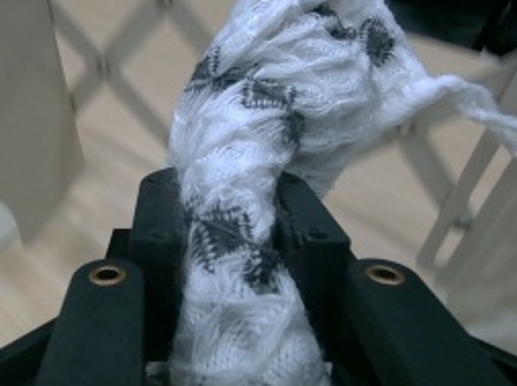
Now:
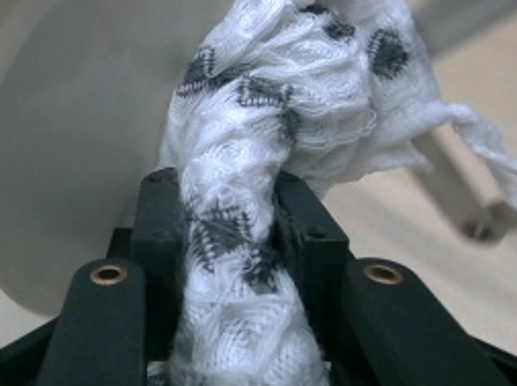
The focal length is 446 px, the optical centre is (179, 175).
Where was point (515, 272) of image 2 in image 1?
hidden
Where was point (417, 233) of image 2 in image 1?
hidden
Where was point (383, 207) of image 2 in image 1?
[146, 166]
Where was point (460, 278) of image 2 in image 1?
hidden
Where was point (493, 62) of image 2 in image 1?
hidden
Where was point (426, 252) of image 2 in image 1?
hidden
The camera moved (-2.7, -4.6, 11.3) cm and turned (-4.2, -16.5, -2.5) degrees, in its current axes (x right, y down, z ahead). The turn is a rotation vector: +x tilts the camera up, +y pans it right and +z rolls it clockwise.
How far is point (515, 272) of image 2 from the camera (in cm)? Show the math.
Same point in image 1: hidden, so can't triangulate
Estimated depth ≈ 18.1 cm
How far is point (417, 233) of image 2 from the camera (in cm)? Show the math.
Same point in image 1: hidden, so can't triangulate
Estimated depth ≈ 20.3 cm
